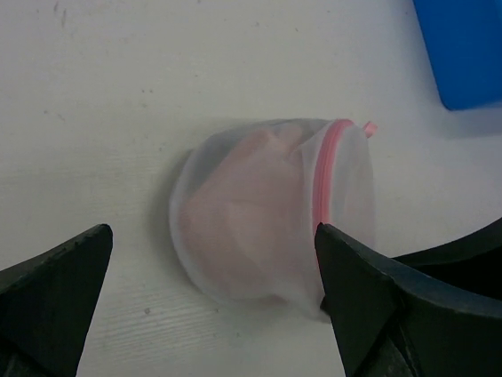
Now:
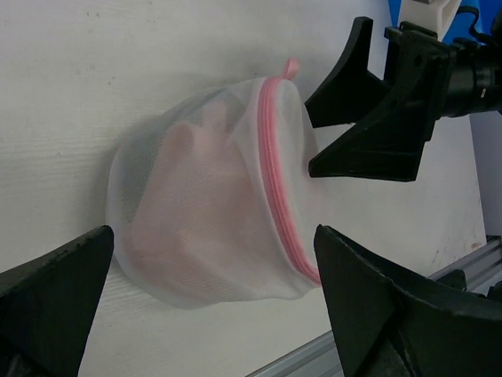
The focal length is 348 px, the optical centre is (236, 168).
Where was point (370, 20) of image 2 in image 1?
moved
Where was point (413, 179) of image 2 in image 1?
moved
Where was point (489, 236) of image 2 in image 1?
out of view
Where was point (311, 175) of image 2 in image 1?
moved
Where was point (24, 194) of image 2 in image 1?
hidden
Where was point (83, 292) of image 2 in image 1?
on the gripper
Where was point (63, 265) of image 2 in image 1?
on the gripper
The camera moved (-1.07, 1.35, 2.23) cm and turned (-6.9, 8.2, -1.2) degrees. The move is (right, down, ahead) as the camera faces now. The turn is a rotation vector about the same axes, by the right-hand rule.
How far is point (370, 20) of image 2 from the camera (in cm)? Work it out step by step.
Match in image 1: it moved, so can't triangulate
Depth ≈ 30.3 cm
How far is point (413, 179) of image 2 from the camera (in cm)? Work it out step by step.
Match in image 1: it moved, so can't triangulate
Depth ≈ 27.1 cm
